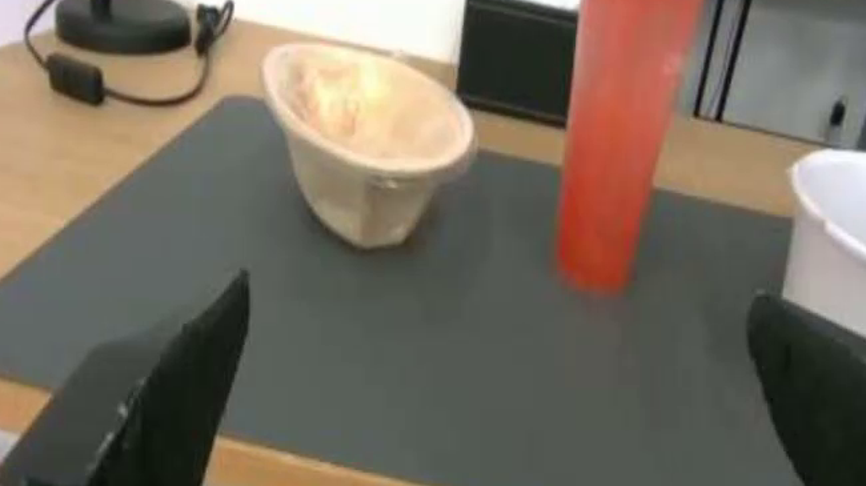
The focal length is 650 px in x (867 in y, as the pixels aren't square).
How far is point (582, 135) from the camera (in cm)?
42.7
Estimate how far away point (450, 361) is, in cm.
37.6
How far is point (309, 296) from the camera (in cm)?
40.3
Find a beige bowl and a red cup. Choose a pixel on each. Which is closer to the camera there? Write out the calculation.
Beige bowl: at (379, 135), depth ≈ 54.7 cm
Red cup: at (641, 8), depth ≈ 38.3 cm
Compare the depths: 38.3 < 54.7
Answer: red cup
